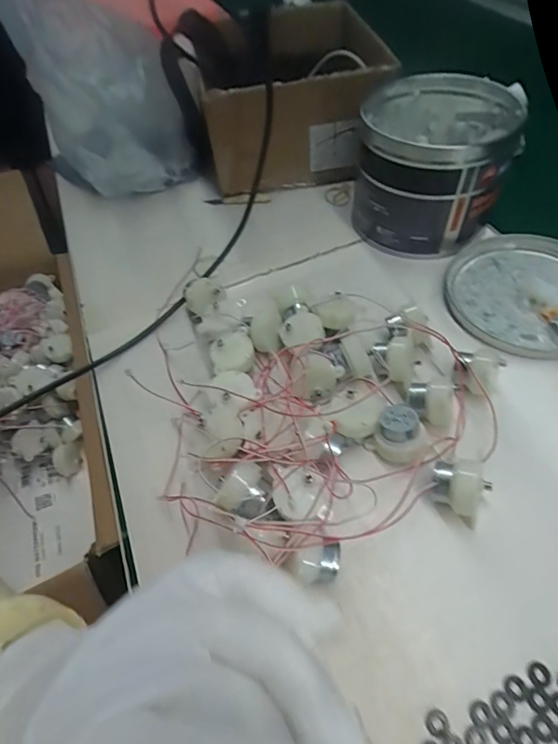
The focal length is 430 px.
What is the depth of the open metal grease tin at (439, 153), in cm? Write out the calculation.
Opposite edges: (439, 72), (439, 256)
Real span: about 16.9 cm
Apparent span = 256 - 72 = 184 px
Depth = focal length * real span / apparent span = 430 * 16.9 / 184 = 39.5 cm
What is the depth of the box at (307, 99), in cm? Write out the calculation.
Opposite edges: (202, 93), (371, 92)
Real span: about 19.5 cm
Apparent span = sqrt((371 - 202)^2 + (93 - 92)^2) = 169 px
Depth = focal length * real span / apparent span = 430 * 19.5 / 169 = 49.6 cm
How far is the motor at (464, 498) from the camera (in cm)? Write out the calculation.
Opposite edges: (470, 462), (470, 528)
Real span: about 3.9 cm
Apparent span = 528 - 462 = 66 px
Depth = focal length * real span / apparent span = 430 * 3.9 / 66 = 25.4 cm
